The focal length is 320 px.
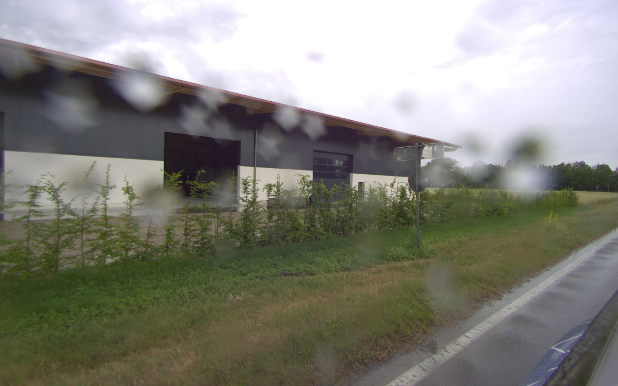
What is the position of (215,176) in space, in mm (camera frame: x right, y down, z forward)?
(-12519, -1719, 44711)

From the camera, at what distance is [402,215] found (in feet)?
40.7

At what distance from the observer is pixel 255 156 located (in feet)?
87.7

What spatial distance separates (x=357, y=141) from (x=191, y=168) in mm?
24287

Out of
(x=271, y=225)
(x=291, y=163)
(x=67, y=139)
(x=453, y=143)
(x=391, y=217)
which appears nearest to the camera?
(x=271, y=225)

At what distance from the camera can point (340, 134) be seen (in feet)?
110

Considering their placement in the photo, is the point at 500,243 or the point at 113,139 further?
the point at 113,139

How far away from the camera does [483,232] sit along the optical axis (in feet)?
40.9

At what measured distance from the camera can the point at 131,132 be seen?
20.7 metres

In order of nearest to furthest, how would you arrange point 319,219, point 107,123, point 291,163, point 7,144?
point 319,219 → point 7,144 → point 107,123 → point 291,163

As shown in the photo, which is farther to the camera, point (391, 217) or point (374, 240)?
point (391, 217)

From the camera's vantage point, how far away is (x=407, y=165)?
138 feet

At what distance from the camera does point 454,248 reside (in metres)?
8.86

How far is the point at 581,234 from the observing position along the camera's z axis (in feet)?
32.7

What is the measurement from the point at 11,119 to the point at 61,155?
2738mm

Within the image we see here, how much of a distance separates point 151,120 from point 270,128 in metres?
9.71

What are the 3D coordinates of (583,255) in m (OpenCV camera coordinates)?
(6.31, 1.44, 7.24)

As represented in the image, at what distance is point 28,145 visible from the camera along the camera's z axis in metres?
17.5

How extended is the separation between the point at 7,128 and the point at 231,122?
13191 mm

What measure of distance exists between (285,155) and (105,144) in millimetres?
14027

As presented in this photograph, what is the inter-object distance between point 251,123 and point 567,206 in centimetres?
2992

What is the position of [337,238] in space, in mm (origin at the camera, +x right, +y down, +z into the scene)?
(959, 1383, 9406)
